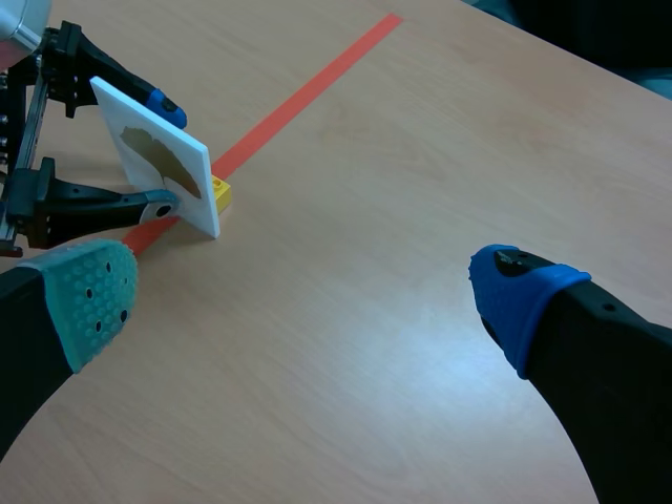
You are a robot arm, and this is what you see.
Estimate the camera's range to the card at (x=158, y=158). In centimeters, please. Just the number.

27.4

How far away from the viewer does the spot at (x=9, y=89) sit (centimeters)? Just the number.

24.1

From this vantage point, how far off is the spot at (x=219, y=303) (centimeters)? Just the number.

29.6

